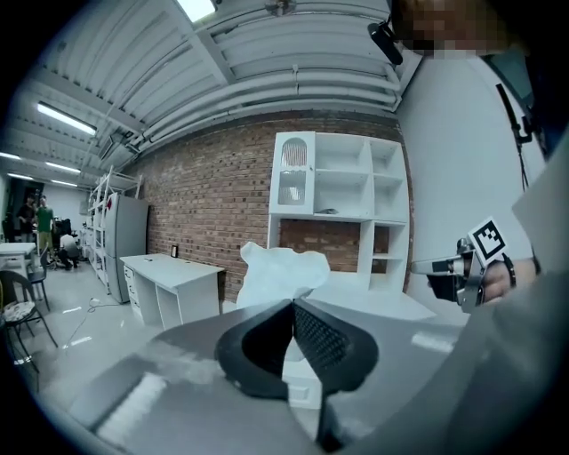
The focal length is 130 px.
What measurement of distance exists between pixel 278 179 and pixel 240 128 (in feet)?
3.452

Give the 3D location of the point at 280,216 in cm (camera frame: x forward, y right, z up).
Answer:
(99.8, -5.8, 10.1)

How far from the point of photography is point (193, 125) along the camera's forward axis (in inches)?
49.17

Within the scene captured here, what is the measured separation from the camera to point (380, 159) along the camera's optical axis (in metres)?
0.982

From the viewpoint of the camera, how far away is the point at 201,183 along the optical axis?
1.329m

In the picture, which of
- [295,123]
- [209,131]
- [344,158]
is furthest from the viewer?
[209,131]

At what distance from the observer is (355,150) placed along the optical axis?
0.958 meters

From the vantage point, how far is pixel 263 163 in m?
1.217

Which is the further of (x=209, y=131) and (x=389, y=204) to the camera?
(x=209, y=131)

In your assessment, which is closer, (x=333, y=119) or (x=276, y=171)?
(x=276, y=171)

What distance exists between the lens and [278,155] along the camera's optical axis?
0.876m

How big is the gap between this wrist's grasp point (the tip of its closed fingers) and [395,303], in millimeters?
871

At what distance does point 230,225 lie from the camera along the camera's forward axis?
4.103ft

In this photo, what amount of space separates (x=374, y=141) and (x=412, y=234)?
0.884m

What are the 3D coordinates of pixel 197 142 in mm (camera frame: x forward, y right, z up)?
(1380, -1186, 1148)

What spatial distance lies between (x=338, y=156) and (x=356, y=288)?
3.551ft

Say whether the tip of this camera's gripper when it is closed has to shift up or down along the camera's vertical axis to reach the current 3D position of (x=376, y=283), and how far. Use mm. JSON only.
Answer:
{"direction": "down", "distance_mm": 364}

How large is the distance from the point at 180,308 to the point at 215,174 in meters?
1.304

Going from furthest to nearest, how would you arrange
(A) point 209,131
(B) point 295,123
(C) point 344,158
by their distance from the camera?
(A) point 209,131, (B) point 295,123, (C) point 344,158

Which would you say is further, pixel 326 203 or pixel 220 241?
pixel 220 241

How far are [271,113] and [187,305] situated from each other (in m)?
2.020

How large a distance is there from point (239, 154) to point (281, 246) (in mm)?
1059

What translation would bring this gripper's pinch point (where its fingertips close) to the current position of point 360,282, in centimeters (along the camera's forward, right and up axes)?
(79.4, 53.6, -34.2)

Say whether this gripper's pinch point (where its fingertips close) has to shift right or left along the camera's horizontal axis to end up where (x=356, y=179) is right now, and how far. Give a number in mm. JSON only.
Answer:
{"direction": "right", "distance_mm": 501}

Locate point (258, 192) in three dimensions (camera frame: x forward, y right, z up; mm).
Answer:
(1216, -281, 352)

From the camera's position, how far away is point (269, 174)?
3.946 ft

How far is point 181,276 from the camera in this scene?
851 millimetres
